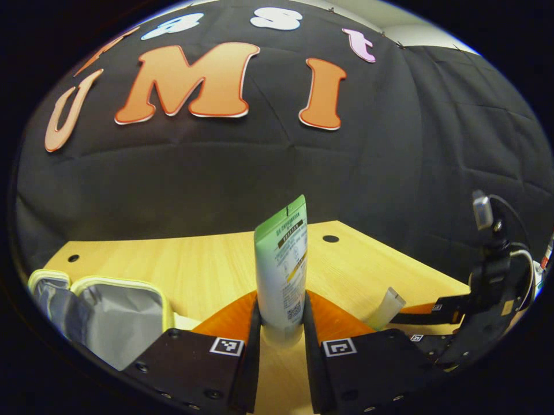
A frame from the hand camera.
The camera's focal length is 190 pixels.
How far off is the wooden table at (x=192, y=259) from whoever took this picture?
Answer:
Roughly 41.1 centimetres from the viewpoint.
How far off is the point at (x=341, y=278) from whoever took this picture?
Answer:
Roughly 35.1 centimetres from the viewpoint.
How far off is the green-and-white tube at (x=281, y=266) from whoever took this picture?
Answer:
Roughly 9.1 centimetres from the viewpoint.
